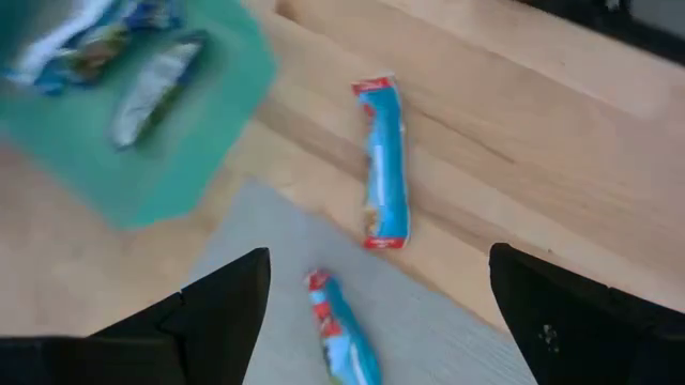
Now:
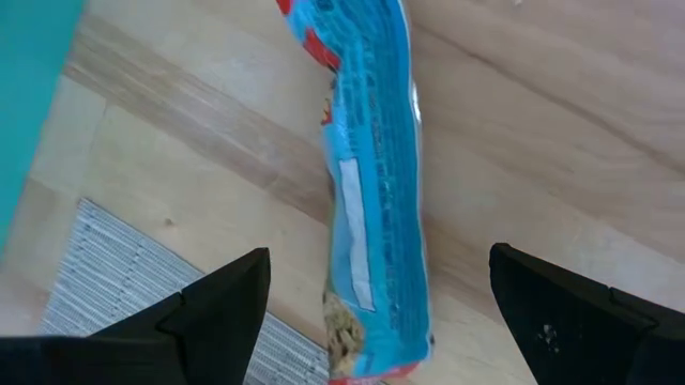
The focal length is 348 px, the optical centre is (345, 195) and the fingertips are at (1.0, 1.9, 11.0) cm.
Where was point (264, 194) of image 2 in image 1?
[336, 170]
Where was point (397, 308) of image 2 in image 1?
[395, 209]
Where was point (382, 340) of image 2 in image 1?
[388, 220]
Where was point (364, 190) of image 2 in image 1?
[383, 156]
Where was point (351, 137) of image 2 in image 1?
[379, 137]
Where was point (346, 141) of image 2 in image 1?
[377, 138]
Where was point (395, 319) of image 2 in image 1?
[394, 213]
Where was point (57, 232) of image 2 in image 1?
[230, 190]
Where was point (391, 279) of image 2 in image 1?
[393, 195]
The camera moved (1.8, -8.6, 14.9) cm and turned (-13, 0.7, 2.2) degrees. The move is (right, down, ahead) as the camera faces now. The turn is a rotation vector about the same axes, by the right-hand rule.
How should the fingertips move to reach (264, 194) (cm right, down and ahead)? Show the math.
Match in image 1: (336, 170)
Lens distortion: small
With the camera's turn undone = (336, 170) rotated by (13, -0.7, -2.2) degrees = (329, 88)
Parallax in y = 88 − 194 = -106 px
Pixels from centre = 88 − 195 = -107 px
Depth = (focal length × move down − pixels from centre × move ahead) ÷ parallax = (348 × (-8.6) − (-107) × 14.9) ÷ (-106) = (-2992.8 − (-1594.3)) ÷ (-106) = -1398.5 ÷ (-106) = 13.2 cm
Right of the camera = (x − centre x) × depth ÷ focal length = (264 − 345) × 13.2 ÷ 348 = -3.1 cm
Down from the camera = (y − centre y) × depth ÷ focal length = (194 − 195) × 13.2 ÷ 348 = 0.0 cm
Offset = (right, down, depth) − fingertips = (-3.1, 0.0, 13.2) − (1.0, 1.9, 11.0) = (-4.1, -1.9, 2.2) cm
Between the fingers? no
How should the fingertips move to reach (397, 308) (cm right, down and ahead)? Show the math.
Match in image 1: (395, 209)
Lens distortion: small
With the camera's turn undone = (395, 209) rotated by (13, -0.7, -2.2) degrees = (390, 127)
Parallax in y = 127 − 308 = -181 px
Pixels from centre = 127 − 195 = -68 px
Depth = (focal length × move down − pixels from centre × move ahead) ÷ parallax = (348 × (-8.6) − (-68) × 14.9) ÷ (-181) = (-2992.8 − (-1013.2)) ÷ (-181) = -1979.6 ÷ (-181) = 10.9 cm
Right of the camera = (x − centre x) × depth ÷ focal length = (397 − 345) × 10.9 ÷ 348 = 1.6 cm
Down from the camera = (y − centre y) × depth ÷ focal length = (308 − 195) × 10.9 ÷ 348 = 3.5 cm
Offset = (right, down, depth) − fingertips = (1.6, 3.5, 10.9) − (1.0, 1.9, 11.0) = (0.6, 1.6, -0.1) cm
Between the fingers? maybe
